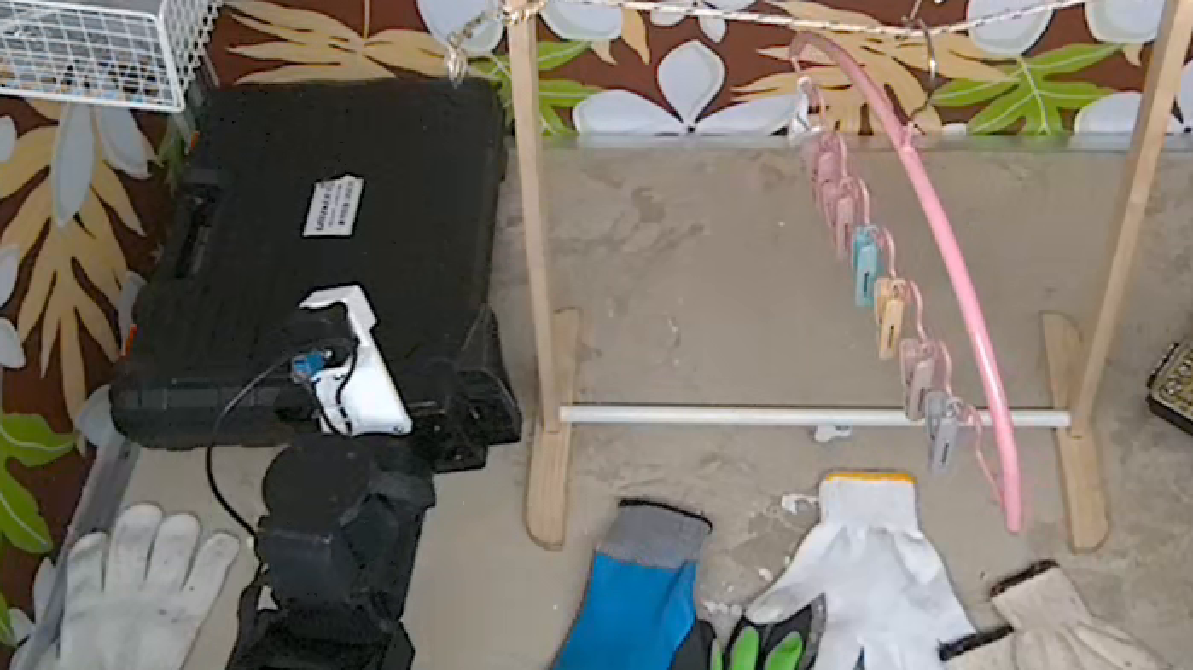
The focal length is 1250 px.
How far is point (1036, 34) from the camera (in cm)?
117.6
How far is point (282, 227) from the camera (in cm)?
107.1
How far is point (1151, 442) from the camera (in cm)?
101.9
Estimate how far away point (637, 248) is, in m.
1.16
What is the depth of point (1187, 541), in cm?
96.8
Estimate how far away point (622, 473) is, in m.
1.01
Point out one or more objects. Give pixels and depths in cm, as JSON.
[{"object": "white glove", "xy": [135, 592], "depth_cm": 93.6}]
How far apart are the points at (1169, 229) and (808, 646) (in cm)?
54.6
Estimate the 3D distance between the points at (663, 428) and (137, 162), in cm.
53.7
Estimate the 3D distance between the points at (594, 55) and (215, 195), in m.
0.36
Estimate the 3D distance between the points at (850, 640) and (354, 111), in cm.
67.4
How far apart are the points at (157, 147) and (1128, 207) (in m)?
0.88
